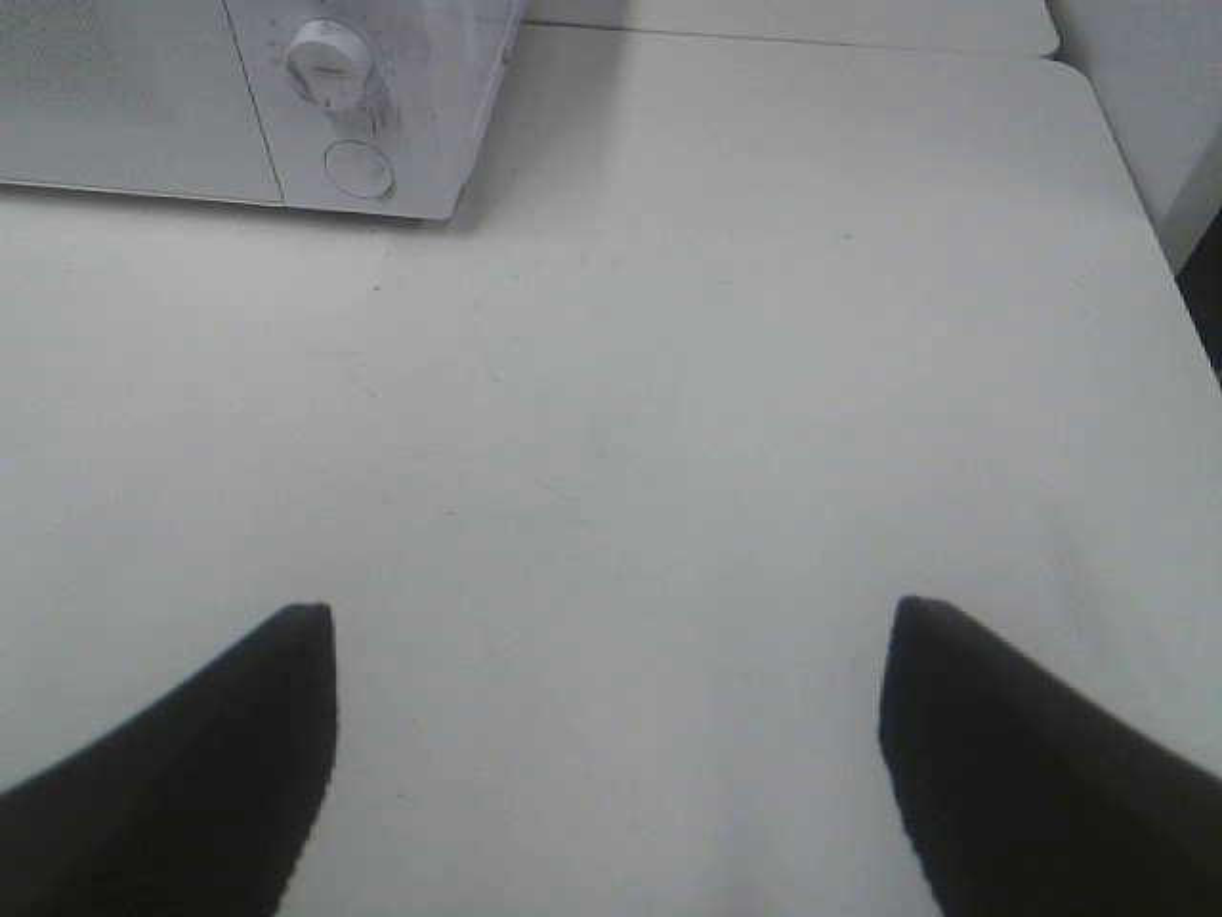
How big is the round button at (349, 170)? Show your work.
True span ~ 3.4 cm
Edges: (327, 170), (390, 170)
Span in the image = 390 - 327 = 63 px
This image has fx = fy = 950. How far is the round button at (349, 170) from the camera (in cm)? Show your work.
Distance = focal length * true span / span in the image = 950 * 3.4 / 63 = 51.3 cm
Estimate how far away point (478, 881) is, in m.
0.327
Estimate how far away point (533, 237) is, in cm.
54.3
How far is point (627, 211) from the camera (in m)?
0.561
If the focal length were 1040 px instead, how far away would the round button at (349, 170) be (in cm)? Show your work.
Distance = focal length * true span / span in the image = 1040 * 3.4 / 63 = 56.1 cm
